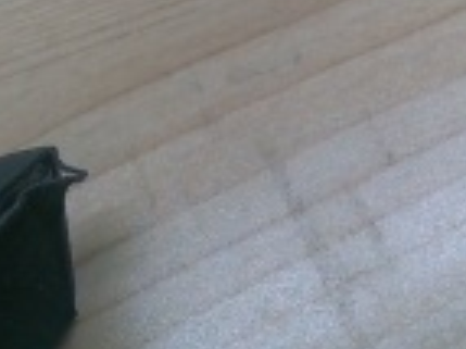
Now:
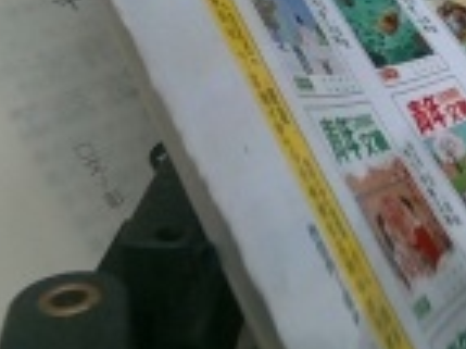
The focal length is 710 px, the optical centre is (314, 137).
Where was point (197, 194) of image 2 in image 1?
moved
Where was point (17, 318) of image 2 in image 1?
on the gripper
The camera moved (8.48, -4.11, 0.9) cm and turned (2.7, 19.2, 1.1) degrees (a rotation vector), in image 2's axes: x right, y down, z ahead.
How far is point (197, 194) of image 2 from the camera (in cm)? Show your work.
Same point in image 1: it moved, so can't triangulate
Estimated depth ≈ 7.6 cm
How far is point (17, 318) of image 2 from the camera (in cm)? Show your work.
Same point in image 1: it moves with the camera, so can't triangulate
Estimated depth ≈ 6.5 cm
